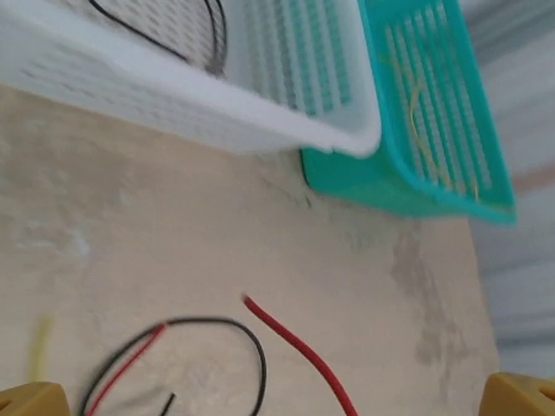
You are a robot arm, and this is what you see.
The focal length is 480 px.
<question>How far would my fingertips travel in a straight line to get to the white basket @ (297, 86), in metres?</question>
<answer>0.305</answer>
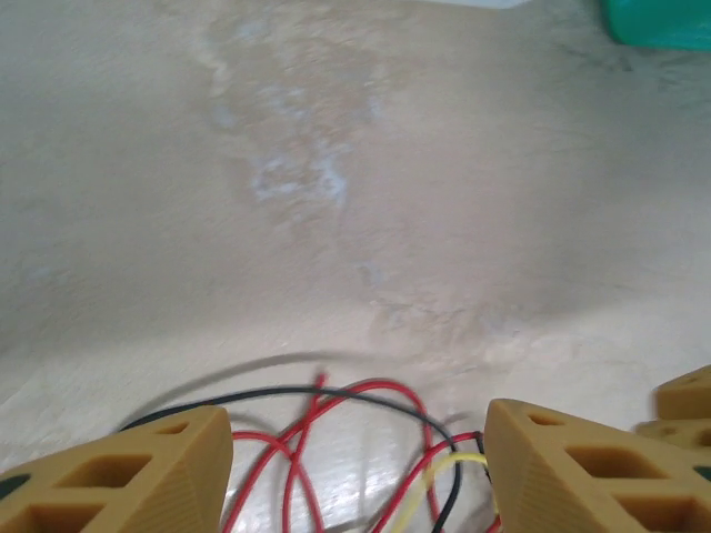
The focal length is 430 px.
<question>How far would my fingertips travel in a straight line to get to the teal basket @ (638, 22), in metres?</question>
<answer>0.291</answer>
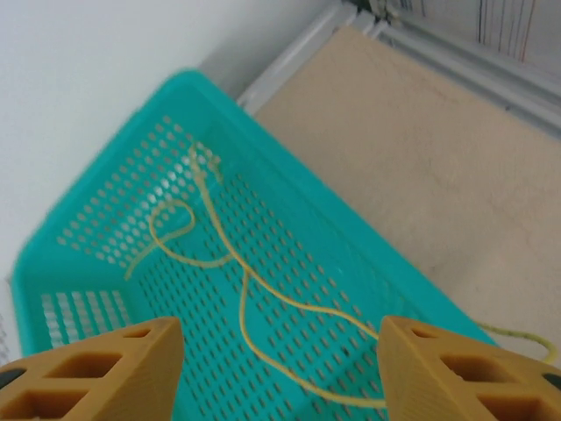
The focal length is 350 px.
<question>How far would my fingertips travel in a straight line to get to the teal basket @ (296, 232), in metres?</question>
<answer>0.218</answer>
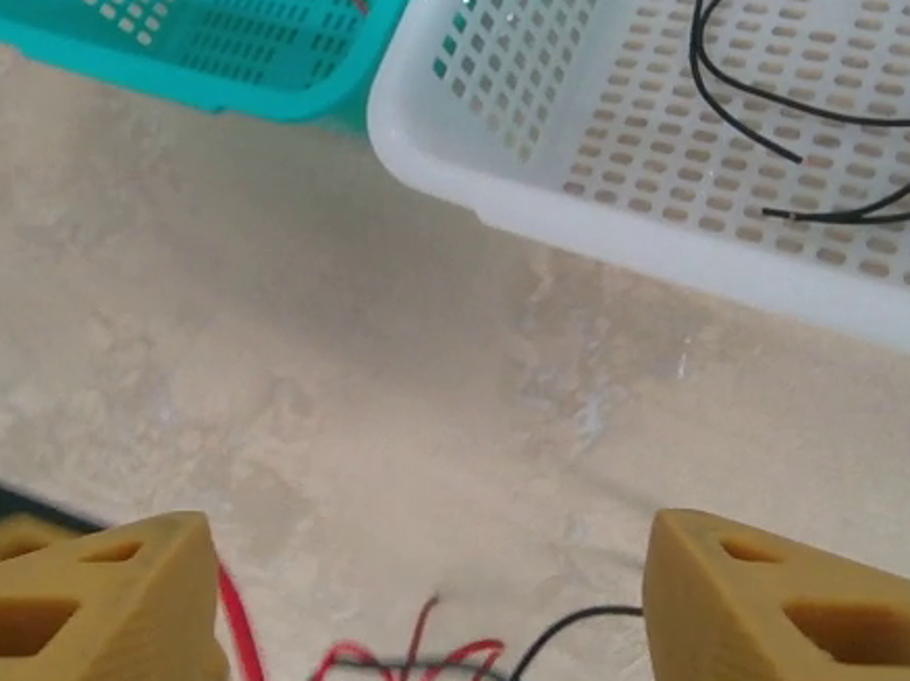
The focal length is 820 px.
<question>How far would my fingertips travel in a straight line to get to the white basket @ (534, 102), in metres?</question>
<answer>0.298</answer>
